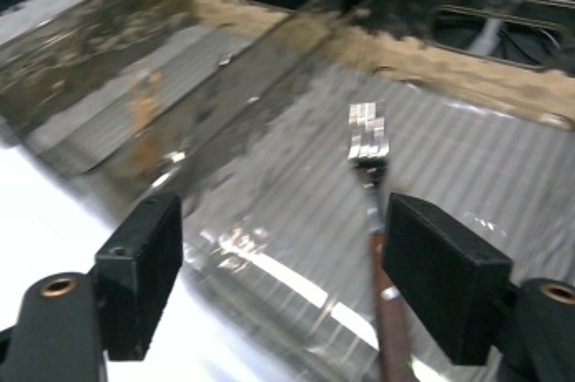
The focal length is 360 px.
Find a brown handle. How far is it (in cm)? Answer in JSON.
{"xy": [396, 351], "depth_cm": 17.1}
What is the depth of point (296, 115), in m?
0.296
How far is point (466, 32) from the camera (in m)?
0.265
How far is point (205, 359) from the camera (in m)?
0.190
